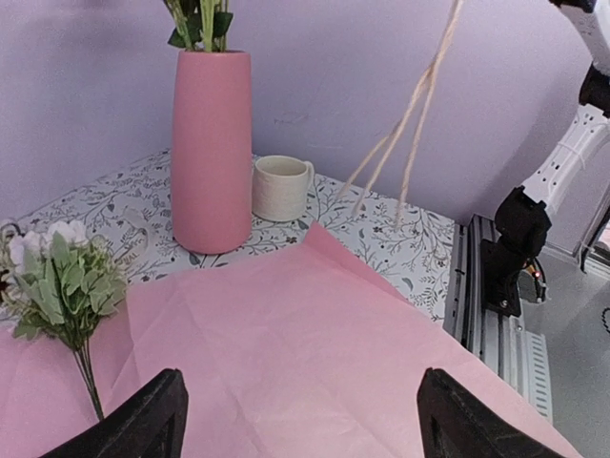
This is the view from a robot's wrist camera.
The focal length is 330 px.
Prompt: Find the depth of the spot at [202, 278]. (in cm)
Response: The camera is 40.7 cm from the spot at [202, 278].

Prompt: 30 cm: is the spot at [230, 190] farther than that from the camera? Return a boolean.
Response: true

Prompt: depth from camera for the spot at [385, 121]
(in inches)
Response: It's about 26.7 in away.

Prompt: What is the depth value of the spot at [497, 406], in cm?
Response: Its depth is about 28.1 cm.

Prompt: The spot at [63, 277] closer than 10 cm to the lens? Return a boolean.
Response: false

